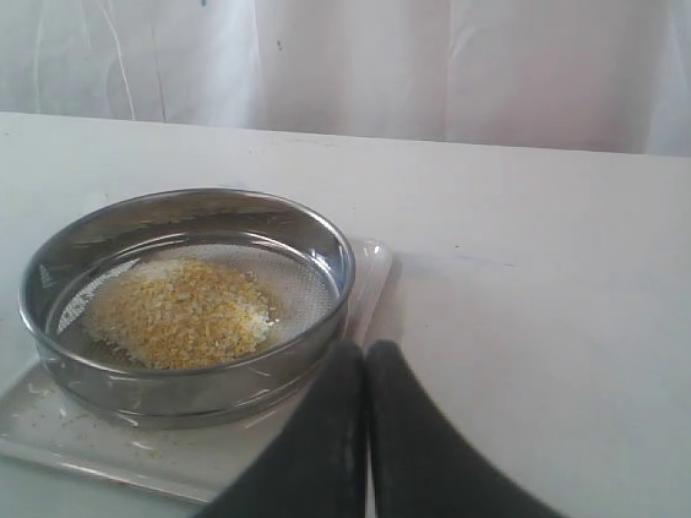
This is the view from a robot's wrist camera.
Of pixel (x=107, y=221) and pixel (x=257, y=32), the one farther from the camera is pixel (x=257, y=32).
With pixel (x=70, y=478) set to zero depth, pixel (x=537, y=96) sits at 38.1 cm.
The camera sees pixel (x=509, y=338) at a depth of 40.5 cm.
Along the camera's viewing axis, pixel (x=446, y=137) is 75.1 cm out.
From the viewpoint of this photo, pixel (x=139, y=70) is 82.1 cm away.
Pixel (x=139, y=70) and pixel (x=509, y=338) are 65.0 cm apart.
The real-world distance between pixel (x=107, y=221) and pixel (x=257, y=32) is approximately 41.0 cm.
